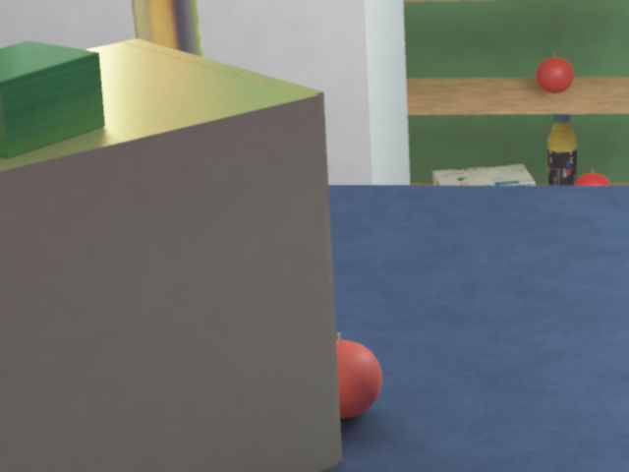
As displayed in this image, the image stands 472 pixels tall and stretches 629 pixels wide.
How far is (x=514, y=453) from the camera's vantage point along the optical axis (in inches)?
73.19

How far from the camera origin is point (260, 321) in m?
1.771

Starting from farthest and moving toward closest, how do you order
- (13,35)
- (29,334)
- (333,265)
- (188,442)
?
(13,35), (333,265), (188,442), (29,334)

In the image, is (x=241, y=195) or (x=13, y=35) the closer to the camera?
(x=241, y=195)

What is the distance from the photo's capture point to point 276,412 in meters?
1.802

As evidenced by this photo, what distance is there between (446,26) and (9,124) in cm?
278.9

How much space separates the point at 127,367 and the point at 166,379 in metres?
0.039

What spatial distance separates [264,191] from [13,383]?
25.4 centimetres

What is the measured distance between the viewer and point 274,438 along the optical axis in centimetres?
180.7

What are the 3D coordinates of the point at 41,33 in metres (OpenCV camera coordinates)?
(-0.401, -0.297, 3.286)

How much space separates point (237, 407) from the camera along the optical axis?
1776 mm

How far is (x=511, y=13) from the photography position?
4.318m

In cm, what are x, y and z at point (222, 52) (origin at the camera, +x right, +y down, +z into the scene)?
(-13.4, -26.7, 324.9)

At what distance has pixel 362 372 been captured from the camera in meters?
1.919

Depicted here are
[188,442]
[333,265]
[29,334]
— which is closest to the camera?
[29,334]

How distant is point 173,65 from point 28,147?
26.5cm

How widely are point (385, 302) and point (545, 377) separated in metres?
0.257

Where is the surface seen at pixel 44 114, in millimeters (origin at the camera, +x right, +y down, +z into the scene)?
(-199, -89, 1645)

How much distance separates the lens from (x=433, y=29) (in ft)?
14.284

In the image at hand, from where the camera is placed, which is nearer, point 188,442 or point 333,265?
point 188,442

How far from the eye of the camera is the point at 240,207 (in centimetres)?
173.4

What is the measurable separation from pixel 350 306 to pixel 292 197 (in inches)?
18.47
